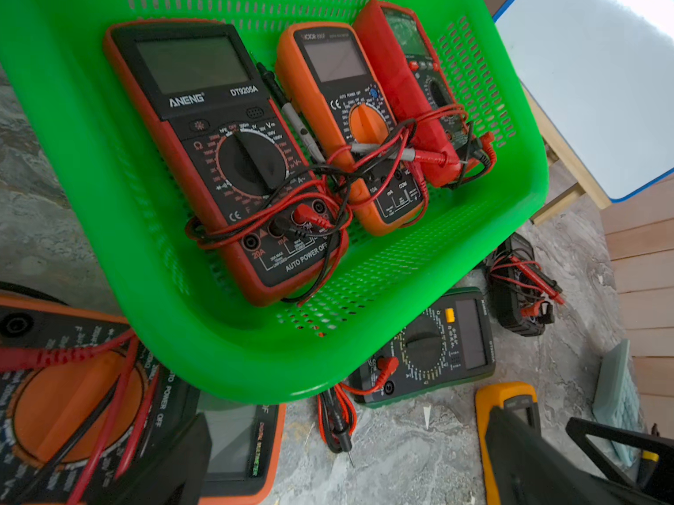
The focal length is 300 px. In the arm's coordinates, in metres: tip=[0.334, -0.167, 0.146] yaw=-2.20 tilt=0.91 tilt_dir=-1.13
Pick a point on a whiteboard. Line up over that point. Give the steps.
Whiteboard: at (647, 77)
Where the gripper would land: (306, 407)
Error right in the picture: about 0.348 m
Error up in the picture: about 0.281 m
Picture right, in the arm's axes = (cos(yaw), sin(yaw)) = (cos(-2.20), sin(-2.20)) = (-0.589, -0.808)
Picture up, in the arm's axes = (-sin(yaw), cos(yaw)) = (0.808, -0.589)
Move = error right * picture right + error up * picture up = 0.348 * (-0.589, -0.808) + 0.281 * (0.808, -0.589) = (0.022, -0.447) m
Target = tip + move = (0.334, -0.167) + (0.022, -0.447) = (0.356, -0.614) m
Distance to move = sqrt(0.022^2 + (-0.447)^2) = 0.448 m
Lined up before the move (within 0.02 m)? 0.448 >= 0.02, so no
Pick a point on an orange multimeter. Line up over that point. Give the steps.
Orange multimeter: at (46, 397)
Where the gripper would land: (306, 407)
Error right in the picture: about -0.092 m
Error up in the picture: about 0.005 m
Picture right, in the arm's axes = (cos(yaw), sin(yaw)) = (cos(-2.20), sin(-2.20)) = (-0.589, -0.808)
Picture up, in the arm's axes = (-sin(yaw), cos(yaw)) = (0.808, -0.589)
Move = error right * picture right + error up * picture up = -0.092 * (-0.589, -0.808) + 0.005 * (0.808, -0.589) = (0.058, 0.071) m
Target = tip + move = (0.334, -0.167) + (0.058, 0.071) = (0.392, -0.096) m
Distance to move = sqrt(0.058^2 + 0.071^2) = 0.092 m
Lined up before the move (within 0.02 m)? 0.092 >= 0.02, so no
